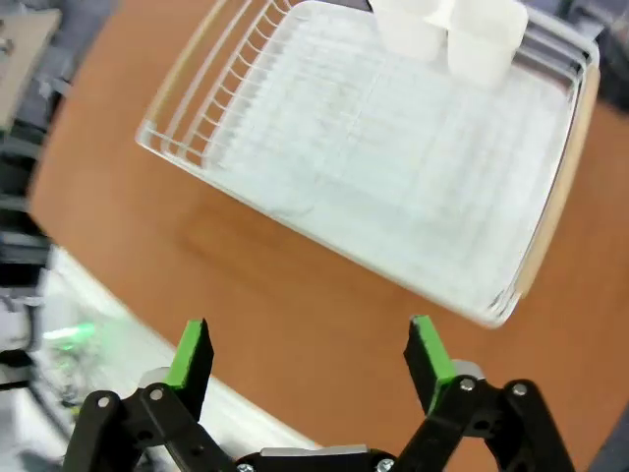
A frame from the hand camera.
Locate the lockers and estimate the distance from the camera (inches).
No lockers in view
